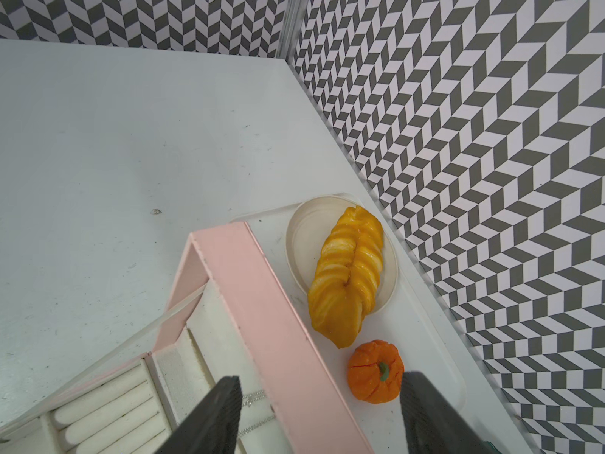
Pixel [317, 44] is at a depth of 23.1 in.
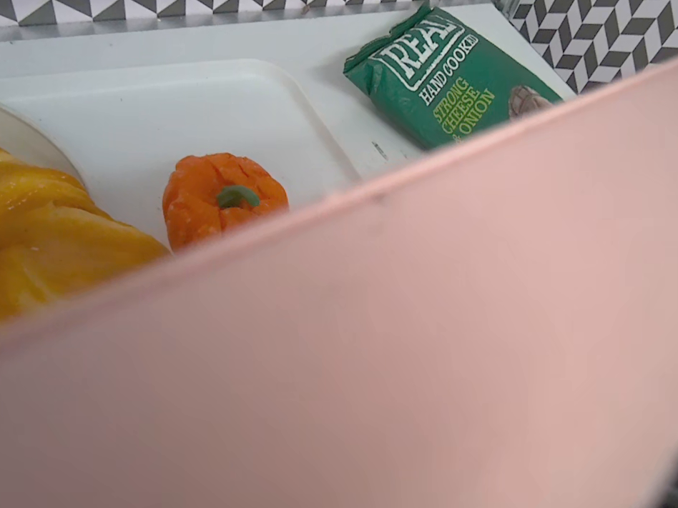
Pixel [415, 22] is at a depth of 19.3 in.
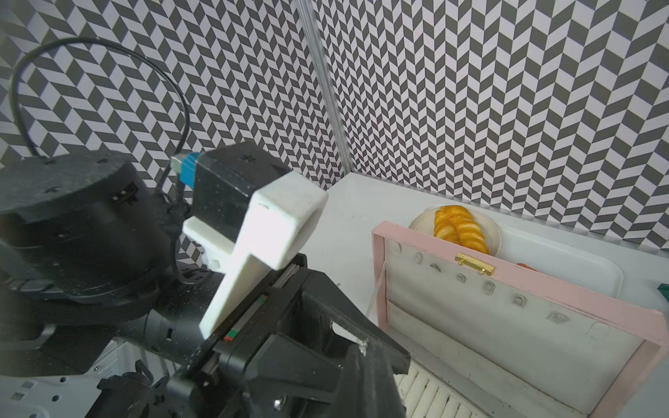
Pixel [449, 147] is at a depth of 22.9 in.
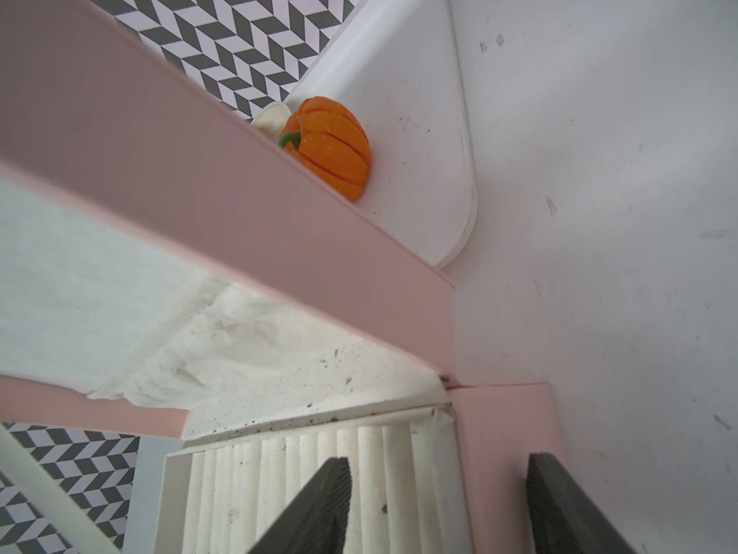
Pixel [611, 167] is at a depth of 5.0 in.
